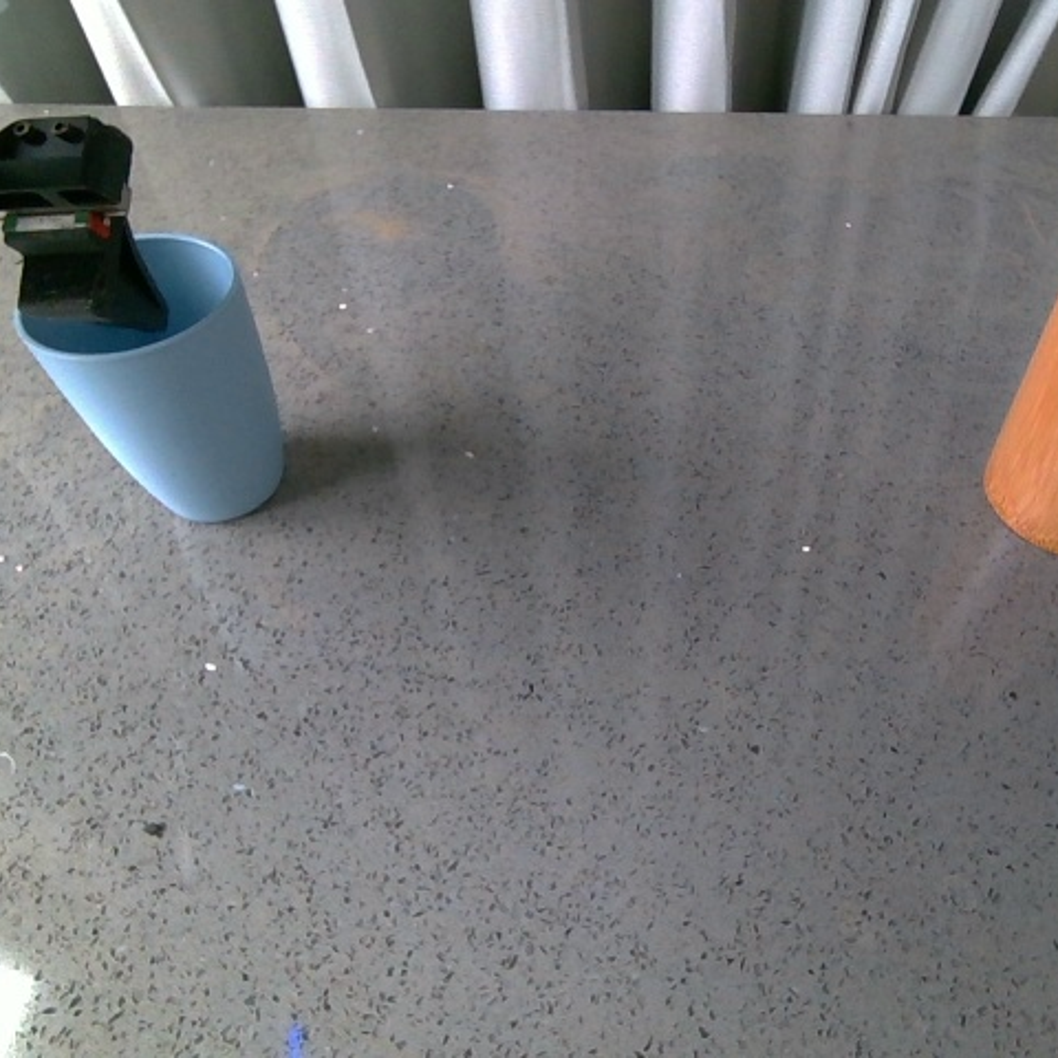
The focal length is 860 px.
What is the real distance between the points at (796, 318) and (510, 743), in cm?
30.0
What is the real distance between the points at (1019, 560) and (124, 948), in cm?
37.5
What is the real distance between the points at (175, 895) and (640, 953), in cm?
15.8
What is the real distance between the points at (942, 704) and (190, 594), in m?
0.32
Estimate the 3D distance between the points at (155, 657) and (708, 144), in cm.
49.8
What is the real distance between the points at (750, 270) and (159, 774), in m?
0.41
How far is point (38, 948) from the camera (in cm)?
28.1
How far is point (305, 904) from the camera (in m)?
0.29
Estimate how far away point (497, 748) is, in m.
0.32
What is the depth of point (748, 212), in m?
0.57
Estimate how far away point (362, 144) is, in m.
0.62
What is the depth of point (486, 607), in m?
0.36
